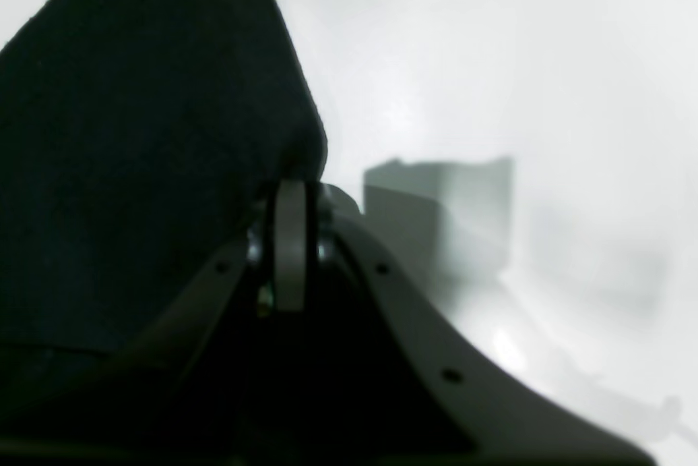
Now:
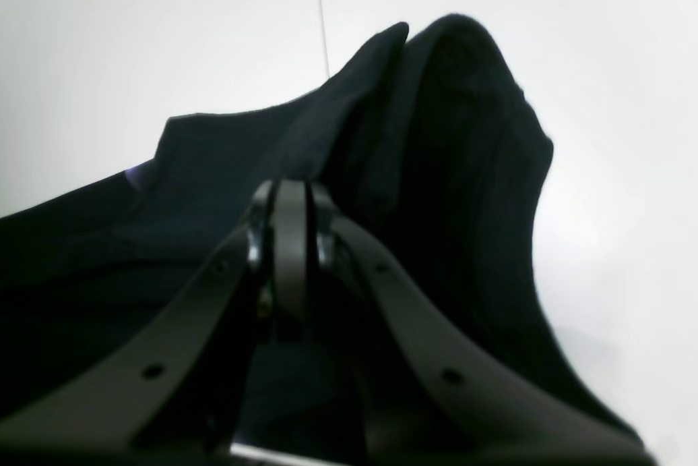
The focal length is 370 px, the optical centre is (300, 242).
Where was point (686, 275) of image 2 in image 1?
out of view
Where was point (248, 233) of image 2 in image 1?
on the gripper
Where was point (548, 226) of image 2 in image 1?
out of view
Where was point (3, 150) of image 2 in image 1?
out of view
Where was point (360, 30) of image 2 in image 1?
out of view
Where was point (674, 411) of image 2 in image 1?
out of view
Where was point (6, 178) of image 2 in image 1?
out of view
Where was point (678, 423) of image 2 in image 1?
out of view
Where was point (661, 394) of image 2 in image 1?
out of view
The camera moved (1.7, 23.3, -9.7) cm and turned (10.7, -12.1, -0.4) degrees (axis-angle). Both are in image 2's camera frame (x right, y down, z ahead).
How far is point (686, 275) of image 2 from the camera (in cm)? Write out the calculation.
In image 1: out of view, so can't triangulate
Estimated depth ≈ 14.5 cm
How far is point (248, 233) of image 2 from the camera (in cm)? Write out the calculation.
In image 1: it moves with the camera, so can't triangulate
Estimated depth ≈ 9.6 cm
